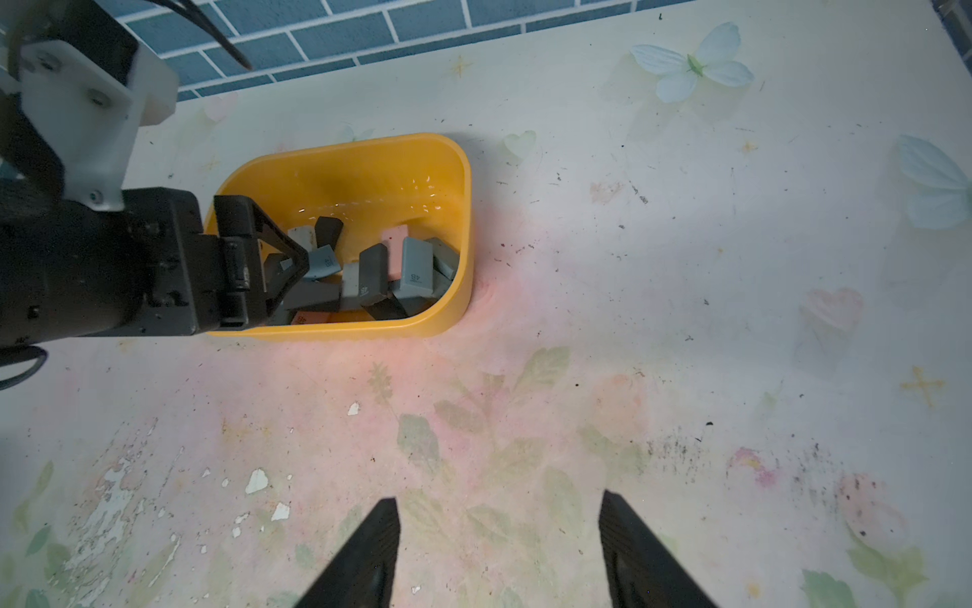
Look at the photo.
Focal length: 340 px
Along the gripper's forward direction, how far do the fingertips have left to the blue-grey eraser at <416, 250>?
approximately 8.5 inches

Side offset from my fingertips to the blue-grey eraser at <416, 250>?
left by 2.5 inches

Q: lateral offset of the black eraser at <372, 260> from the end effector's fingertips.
left by 3.9 inches

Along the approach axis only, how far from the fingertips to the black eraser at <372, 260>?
approximately 8.2 inches

